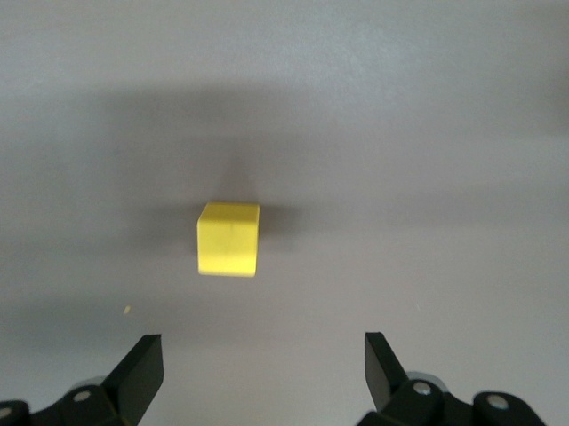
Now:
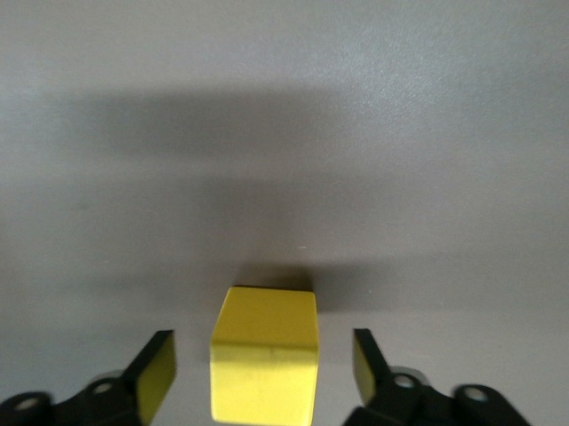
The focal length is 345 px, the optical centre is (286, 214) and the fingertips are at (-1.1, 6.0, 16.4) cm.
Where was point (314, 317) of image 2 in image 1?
[257, 212]
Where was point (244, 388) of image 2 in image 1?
[216, 248]
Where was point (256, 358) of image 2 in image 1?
[223, 229]
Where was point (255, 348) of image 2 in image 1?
[222, 225]
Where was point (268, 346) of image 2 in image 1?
[230, 222]
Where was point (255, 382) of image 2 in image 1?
[223, 246]
